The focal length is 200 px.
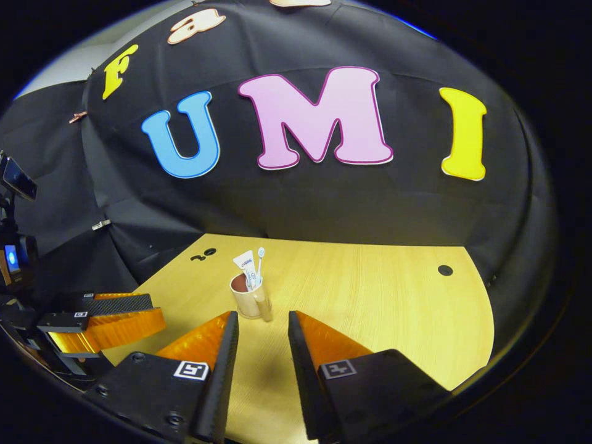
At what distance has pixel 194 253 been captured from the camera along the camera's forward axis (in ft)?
2.482

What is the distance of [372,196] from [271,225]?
365mm

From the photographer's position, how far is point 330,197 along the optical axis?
0.569 meters

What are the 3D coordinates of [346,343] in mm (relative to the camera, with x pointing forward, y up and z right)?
(95, -80, 34)

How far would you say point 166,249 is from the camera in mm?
848

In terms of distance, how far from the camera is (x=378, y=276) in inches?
19.86

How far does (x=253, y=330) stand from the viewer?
389mm

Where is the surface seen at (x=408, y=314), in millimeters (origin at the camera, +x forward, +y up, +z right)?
(362, -234, 276)

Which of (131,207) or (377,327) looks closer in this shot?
(377,327)

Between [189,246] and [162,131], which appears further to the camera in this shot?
[189,246]

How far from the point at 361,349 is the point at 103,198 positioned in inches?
46.24

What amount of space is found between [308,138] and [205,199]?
45.7 centimetres

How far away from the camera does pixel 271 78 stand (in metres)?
0.382

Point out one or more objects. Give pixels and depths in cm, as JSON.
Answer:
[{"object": "cup", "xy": [247, 303], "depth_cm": 40.5}]

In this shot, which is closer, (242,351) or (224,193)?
(242,351)

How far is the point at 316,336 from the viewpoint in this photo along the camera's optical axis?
10.5 cm

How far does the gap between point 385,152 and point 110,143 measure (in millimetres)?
1111

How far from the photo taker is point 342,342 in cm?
9.7
